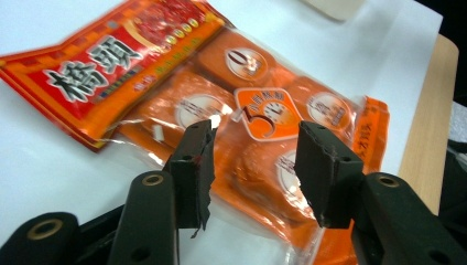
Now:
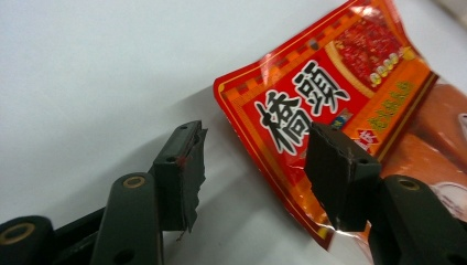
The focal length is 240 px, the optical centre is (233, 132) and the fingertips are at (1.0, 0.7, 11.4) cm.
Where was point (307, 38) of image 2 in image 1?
[106, 21]
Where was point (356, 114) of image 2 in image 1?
[147, 66]
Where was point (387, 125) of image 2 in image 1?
[170, 69]
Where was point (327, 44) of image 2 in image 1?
[126, 22]
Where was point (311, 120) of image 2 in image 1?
[104, 78]
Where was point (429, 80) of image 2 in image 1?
[216, 32]
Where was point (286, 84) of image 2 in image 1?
[83, 56]
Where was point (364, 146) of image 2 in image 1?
[143, 86]
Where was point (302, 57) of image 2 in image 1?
[100, 35]
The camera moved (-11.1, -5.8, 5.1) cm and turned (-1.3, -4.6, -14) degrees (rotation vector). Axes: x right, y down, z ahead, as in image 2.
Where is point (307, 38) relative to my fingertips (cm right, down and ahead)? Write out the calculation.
In image 1: (106, 21)
Lens distortion: small
Without the rotation = (106, 21) rotated by (1.3, 4.6, 14) degrees = (158, -6)
Disparity in x = 158 - 307 = -149 px
Pixels from centre = 158 - 233 = -75 px
Depth = (focal length × move right - pixels from centre × move ahead) / disparity = (240 × (-11.1) - (-75) × 5.1) / (-149) = (-2664 - (-382.5)) / (-149) = -2281.5 / (-149) = 15.3 cm
Right of the camera = (x - centre x) × depth / focal length = (307 - 233) × 15.3 / 240 = 4.7 cm
Down from the camera = (y - centre y) × depth / focal length = (38 - 132) × 15.3 / 240 = -6.0 cm
Offset = (right, down, depth) - fingertips = (4.7, -6.0, 15.3) - (1.0, 0.7, 11.4) = (3.7, -6.7, 3.9) cm
If I closed now, would that point be between the fingertips? no
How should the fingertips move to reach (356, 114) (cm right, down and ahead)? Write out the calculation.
In image 1: (147, 66)
Lens distortion: small
Without the rotation = (147, 66) rotated by (1.3, 4.6, 14) degrees = (186, 45)
Disparity in x = 186 - 356 = -170 px
Pixels from centre = 186 - 233 = -47 px
Depth = (focal length × move right - pixels from centre × move ahead) / disparity = (240 × (-11.1) - (-47) × 5.1) / (-170) = (-2664 - (-239.7)) / (-170) = -2424.3 / (-170) = 14.3 cm
Right of the camera = (x - centre x) × depth / focal length = (356 - 233) × 14.3 / 240 = 7.3 cm
Down from the camera = (y - centre y) × depth / focal length = (114 - 132) × 14.3 / 240 = -1.1 cm
Offset = (right, down, depth) - fingertips = (7.3, -1.1, 14.3) - (1.0, 0.7, 11.4) = (6.3, -1.8, 2.9) cm
If I closed now, would that point be between the fingertips? no
